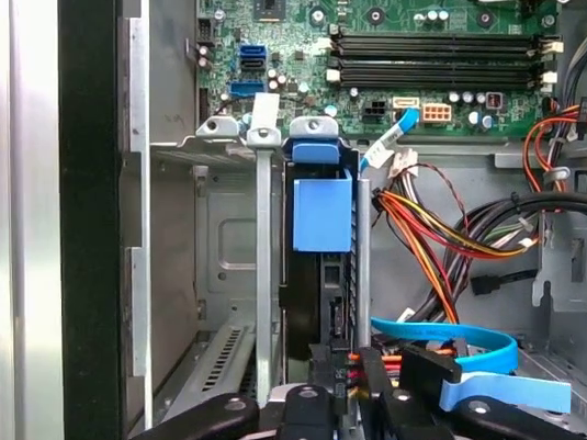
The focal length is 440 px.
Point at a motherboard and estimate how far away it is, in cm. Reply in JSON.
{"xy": [363, 25], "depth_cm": 29.7}
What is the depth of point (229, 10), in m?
0.29
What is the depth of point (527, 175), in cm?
29.0
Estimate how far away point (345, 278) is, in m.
0.17
